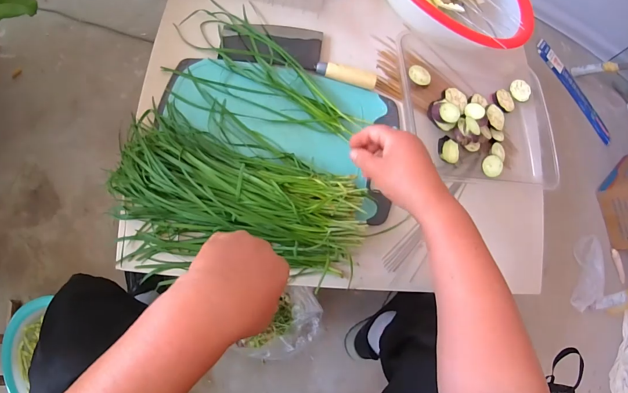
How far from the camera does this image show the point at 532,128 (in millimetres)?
671

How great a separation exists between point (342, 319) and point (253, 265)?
57.3cm

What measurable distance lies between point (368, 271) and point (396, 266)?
4.8cm

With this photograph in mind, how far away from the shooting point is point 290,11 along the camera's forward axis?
21.16 inches

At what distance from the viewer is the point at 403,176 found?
0.37 metres

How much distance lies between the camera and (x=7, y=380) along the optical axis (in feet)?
1.61

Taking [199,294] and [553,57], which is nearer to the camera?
[199,294]

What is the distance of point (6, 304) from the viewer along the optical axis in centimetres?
63.9

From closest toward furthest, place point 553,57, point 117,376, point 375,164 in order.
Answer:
point 117,376 → point 375,164 → point 553,57

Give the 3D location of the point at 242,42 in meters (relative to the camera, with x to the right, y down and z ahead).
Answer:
(-0.118, -0.266, 0.564)

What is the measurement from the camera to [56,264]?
0.69 meters

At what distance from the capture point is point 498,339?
278 millimetres

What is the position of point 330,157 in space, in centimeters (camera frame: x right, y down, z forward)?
(2.6, -6.0, 55.5)

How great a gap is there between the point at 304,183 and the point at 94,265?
56.8cm

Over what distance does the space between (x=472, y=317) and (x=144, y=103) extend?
1.771ft

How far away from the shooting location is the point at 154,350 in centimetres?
21.5

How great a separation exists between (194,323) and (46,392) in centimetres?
17.8

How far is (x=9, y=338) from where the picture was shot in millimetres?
514

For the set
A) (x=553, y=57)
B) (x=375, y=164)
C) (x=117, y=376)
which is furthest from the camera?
(x=553, y=57)

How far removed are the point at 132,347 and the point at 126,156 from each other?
1.165 ft

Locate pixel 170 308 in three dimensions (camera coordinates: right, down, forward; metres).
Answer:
(-0.104, 0.080, 0.236)
